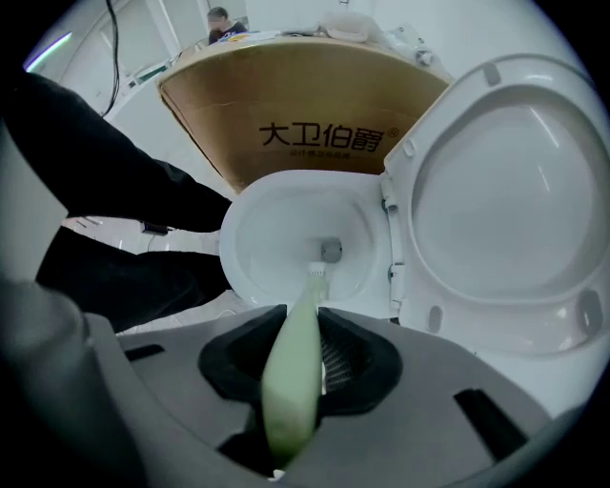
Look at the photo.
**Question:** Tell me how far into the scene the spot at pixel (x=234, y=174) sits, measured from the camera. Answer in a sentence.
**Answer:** The camera sees the spot at pixel (x=234, y=174) at a depth of 50.6 cm.

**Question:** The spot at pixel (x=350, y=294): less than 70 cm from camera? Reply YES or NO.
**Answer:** YES

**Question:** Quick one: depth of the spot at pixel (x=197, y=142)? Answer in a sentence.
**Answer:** The camera is separated from the spot at pixel (x=197, y=142) by 33.8 cm.

